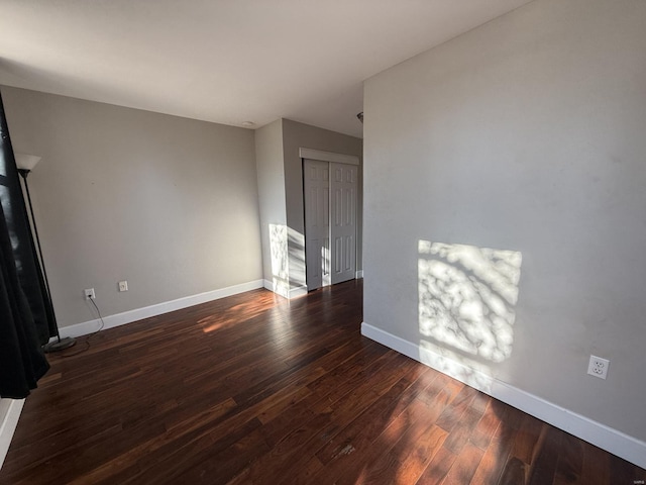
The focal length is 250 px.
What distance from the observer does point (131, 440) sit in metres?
1.45

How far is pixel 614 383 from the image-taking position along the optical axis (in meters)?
1.30

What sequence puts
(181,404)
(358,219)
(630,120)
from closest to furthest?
(630,120)
(181,404)
(358,219)

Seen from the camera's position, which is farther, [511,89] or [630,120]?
[511,89]

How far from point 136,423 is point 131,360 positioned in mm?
835

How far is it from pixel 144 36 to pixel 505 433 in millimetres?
3218

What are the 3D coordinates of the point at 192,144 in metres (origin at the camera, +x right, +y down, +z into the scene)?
(-1.63, -1.21, 3.12)

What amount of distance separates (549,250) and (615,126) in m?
0.64

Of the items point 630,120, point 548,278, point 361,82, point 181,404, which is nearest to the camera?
point 630,120

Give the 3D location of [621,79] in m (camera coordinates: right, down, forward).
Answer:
(1.39, -0.76, 1.17)

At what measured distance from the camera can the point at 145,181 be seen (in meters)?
2.87

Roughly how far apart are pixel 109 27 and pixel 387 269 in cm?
249

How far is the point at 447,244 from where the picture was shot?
71.2 inches

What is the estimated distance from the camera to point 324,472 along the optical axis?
49.3 inches

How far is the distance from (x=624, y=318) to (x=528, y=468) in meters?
0.89

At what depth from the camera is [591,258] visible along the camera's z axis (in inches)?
51.4

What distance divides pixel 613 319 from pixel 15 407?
11.5 feet

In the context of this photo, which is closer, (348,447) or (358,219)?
(348,447)

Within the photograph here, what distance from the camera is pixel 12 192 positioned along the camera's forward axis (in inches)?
75.9

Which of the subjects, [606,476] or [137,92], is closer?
[606,476]

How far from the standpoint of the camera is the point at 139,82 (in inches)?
84.8

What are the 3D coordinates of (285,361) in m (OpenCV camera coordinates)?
(-0.32, 1.01, 2.14)

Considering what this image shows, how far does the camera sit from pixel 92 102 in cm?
251
